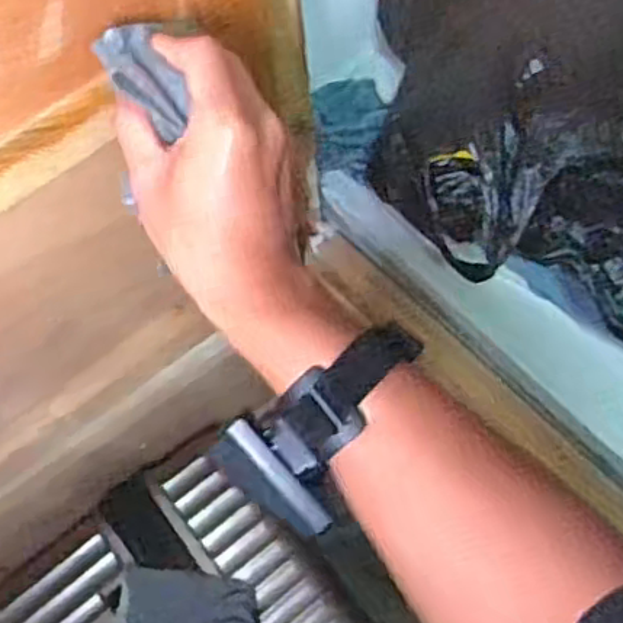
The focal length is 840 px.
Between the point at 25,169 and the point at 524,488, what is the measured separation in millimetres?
283

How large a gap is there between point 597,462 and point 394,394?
0.296 m

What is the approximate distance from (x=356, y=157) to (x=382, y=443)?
348 mm

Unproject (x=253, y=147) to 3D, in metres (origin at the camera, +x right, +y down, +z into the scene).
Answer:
(-0.026, -0.073, 0.371)

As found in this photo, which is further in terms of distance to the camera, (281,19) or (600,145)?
(600,145)

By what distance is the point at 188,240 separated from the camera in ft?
1.261

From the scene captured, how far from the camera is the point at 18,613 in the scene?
739 millimetres

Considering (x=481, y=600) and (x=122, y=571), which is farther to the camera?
(x=122, y=571)

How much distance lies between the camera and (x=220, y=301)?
15.27 inches

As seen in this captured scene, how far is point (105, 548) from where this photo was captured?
0.777m

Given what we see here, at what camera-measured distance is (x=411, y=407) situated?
0.377 meters

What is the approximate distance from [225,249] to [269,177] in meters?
0.038

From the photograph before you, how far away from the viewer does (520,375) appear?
62.7cm

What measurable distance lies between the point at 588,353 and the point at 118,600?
0.461m

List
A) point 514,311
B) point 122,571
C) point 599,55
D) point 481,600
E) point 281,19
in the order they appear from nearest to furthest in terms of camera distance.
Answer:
point 481,600 → point 281,19 → point 599,55 → point 514,311 → point 122,571

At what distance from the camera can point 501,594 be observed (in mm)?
350

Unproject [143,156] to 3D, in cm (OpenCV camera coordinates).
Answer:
(-7.9, -7.3, 39.2)

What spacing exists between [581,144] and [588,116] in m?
0.019

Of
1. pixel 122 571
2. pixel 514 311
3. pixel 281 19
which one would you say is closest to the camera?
pixel 281 19

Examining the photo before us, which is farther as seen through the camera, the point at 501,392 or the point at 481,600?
the point at 501,392

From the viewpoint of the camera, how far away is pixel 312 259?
0.710m

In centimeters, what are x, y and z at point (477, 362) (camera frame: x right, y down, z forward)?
(12.9, 3.9, 65.8)

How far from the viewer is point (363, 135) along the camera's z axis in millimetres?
657
